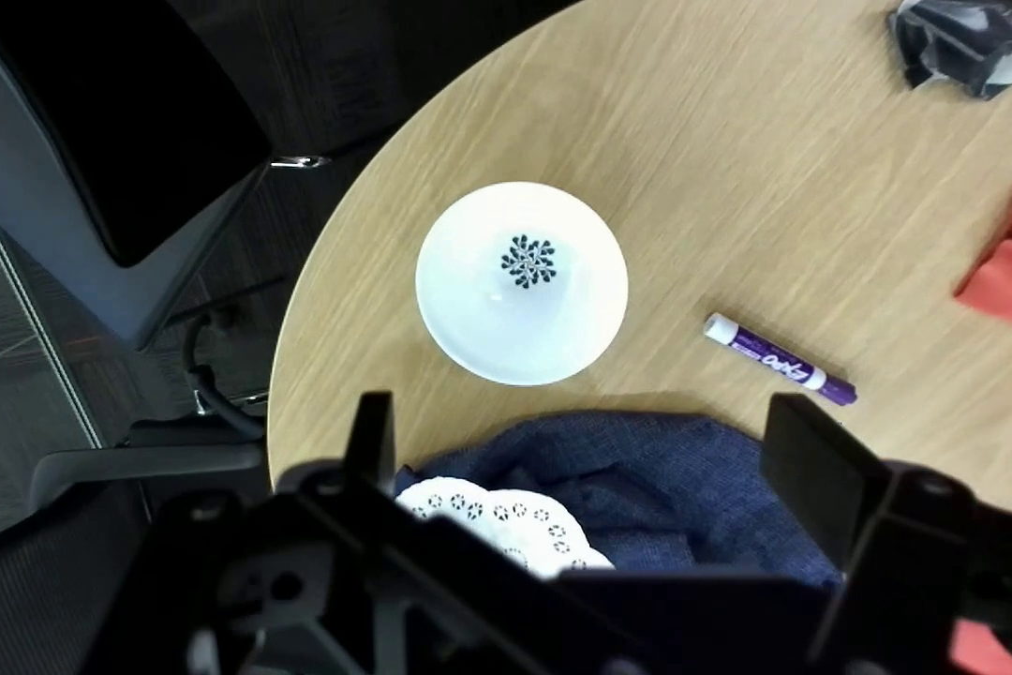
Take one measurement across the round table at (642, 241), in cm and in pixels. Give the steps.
Physical size ~ 46.5 cm
Edges: (324, 228), (979, 255)
Size in the image = sqrt((979 - 324)**2 + (255 - 228)**2) = 656 px
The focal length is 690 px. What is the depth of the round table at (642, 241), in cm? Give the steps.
Distance from the camera = focal length * physical size / size in the image = 690 * 46.5 / 656 = 48.9 cm
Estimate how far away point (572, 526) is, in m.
0.51
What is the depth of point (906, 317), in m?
0.49
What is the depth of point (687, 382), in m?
0.54
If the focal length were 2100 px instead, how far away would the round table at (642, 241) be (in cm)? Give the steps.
Distance from the camera = focal length * physical size / size in the image = 2100 * 46.5 / 656 = 148.9 cm
